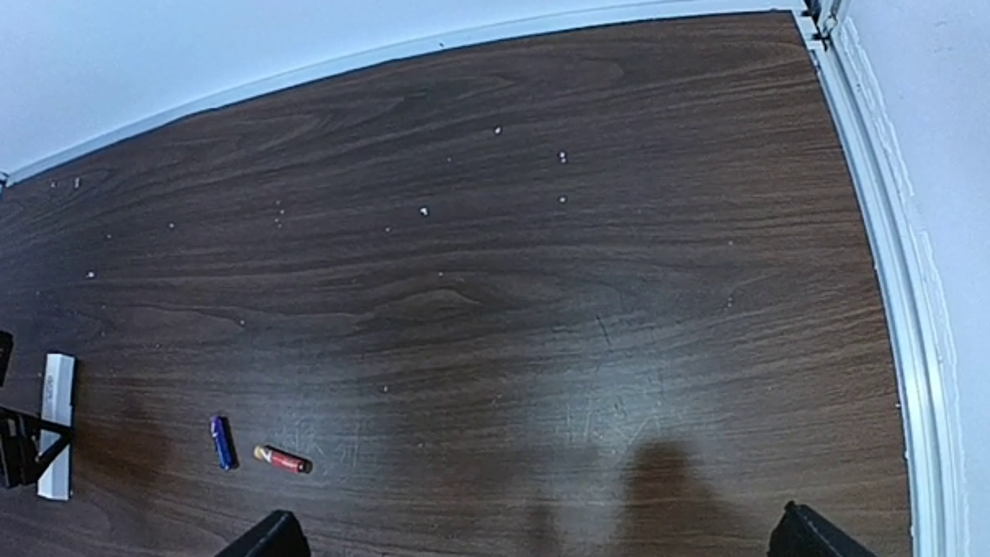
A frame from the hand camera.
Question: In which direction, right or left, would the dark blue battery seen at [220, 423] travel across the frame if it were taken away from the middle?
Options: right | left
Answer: left

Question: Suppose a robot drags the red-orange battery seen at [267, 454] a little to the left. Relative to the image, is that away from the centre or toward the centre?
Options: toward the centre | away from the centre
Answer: away from the centre

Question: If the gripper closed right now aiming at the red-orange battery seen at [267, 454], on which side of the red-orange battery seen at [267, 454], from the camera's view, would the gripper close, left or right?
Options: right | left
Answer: right

